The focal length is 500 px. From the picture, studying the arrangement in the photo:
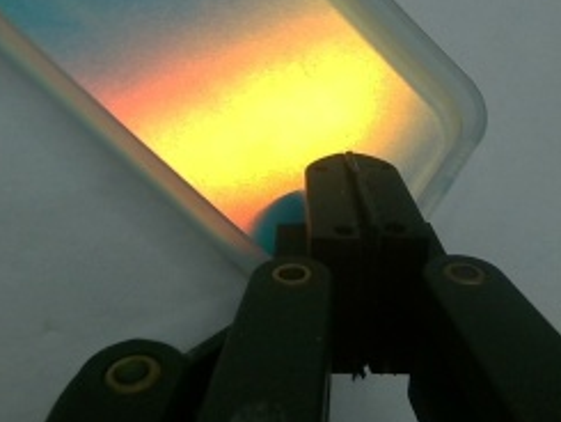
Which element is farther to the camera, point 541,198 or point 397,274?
point 541,198

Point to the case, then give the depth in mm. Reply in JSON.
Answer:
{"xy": [188, 63], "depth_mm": 98}

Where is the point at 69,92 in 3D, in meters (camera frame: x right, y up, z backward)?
(-0.044, 0.025, -0.104)

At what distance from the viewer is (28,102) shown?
10.0 centimetres

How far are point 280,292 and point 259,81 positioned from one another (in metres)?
0.051

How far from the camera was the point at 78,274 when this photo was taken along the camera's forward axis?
0.321 feet

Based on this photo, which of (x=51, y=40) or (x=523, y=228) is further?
(x=523, y=228)

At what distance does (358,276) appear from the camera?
8.0cm

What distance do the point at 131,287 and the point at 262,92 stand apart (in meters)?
0.047

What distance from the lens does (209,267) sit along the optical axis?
0.106 metres

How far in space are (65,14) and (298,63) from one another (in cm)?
5.1

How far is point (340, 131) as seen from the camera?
0.108 meters

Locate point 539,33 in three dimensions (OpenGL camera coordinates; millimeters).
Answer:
(81, 56, -151)

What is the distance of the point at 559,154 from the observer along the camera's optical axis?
0.144 m

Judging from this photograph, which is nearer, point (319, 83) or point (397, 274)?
point (397, 274)

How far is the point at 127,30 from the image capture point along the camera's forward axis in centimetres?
9.5

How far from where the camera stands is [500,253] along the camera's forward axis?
13.1 cm

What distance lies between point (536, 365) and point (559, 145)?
0.364ft
